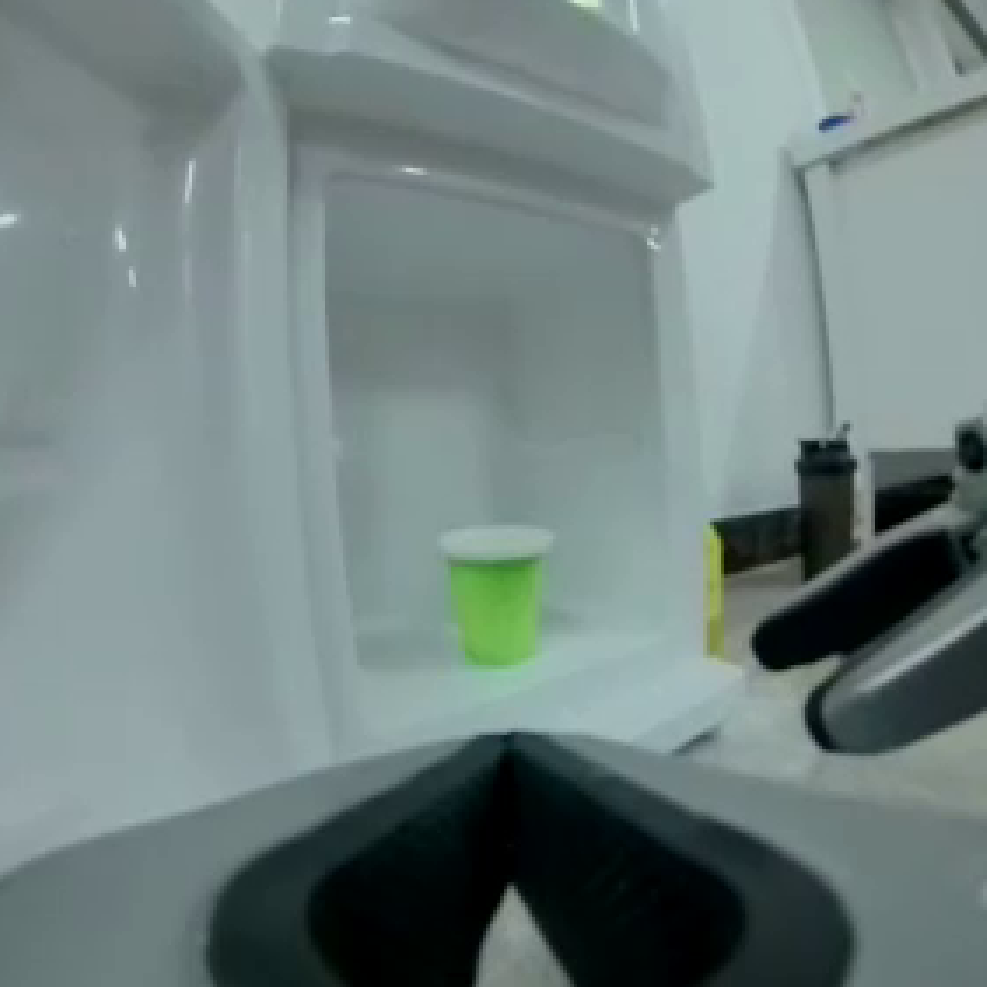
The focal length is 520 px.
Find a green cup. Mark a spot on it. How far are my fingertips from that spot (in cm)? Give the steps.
Where the fingertips would meet: pixel (523, 719), depth ≈ 11.0 cm
Green cup: pixel (491, 561), depth ≈ 32.6 cm
Ahead = object depth - fingertip depth = 32.6 - 11.0 = 21.6 cm
Right of the fingertips ≈ -0.5 cm
Down from the fingertips ≈ 0.0 cm
Distance = sqrt(ahead^2 + right^2 + down^2) = sqrt(21.6^2 + (-0.5)^2 + 0.0^2) = 21.6 cm
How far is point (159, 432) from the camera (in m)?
0.176
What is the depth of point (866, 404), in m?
0.881
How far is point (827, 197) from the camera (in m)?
0.886
